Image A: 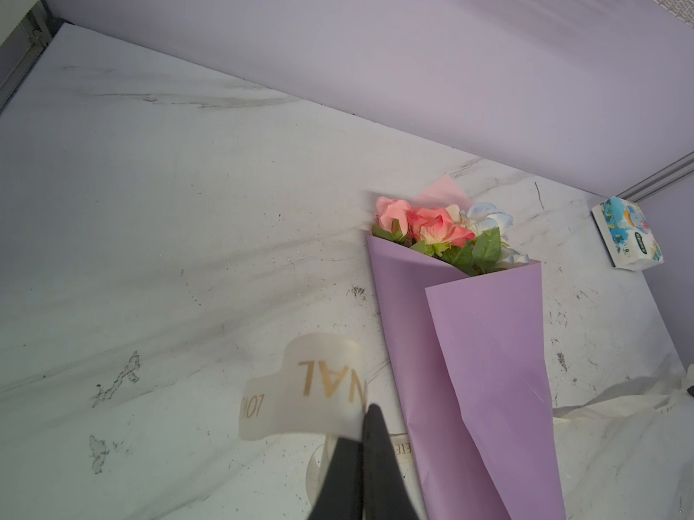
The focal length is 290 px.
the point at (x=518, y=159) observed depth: 61.9 centimetres
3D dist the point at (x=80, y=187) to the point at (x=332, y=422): 39.6 centimetres
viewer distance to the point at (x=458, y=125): 55.1 centimetres
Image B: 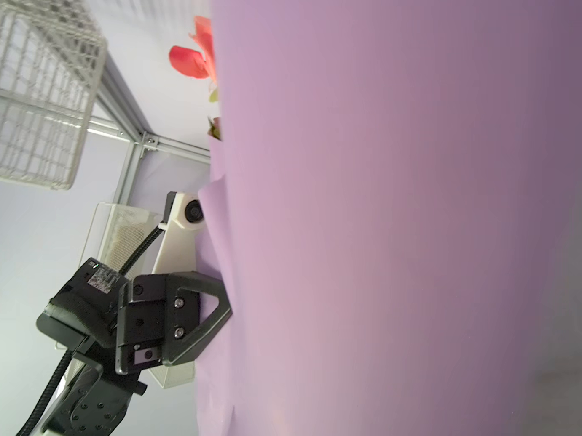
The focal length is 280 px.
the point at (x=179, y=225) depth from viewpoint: 27.1 centimetres
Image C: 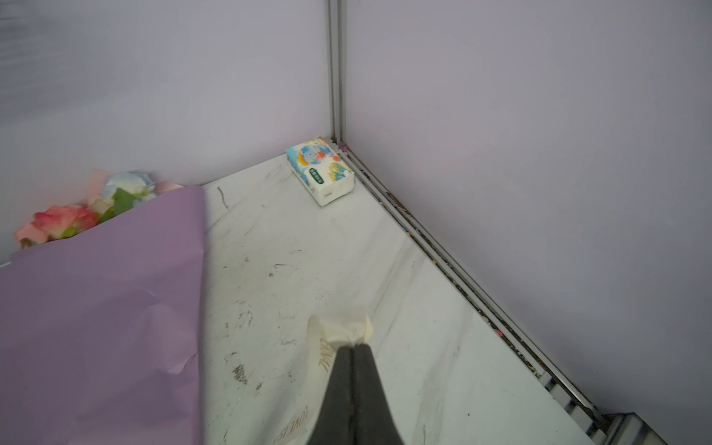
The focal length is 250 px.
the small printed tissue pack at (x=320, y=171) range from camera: 50.2 centimetres
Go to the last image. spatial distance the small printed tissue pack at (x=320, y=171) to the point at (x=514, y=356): 43.4 centimetres
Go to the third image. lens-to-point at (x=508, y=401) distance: 33.9 centimetres
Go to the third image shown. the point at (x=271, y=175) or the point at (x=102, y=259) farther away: The point at (x=271, y=175)
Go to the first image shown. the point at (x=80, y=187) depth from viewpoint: 33.6 centimetres
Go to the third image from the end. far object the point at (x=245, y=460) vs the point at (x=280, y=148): The point at (x=280, y=148)
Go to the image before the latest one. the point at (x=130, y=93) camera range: 49.9 centimetres
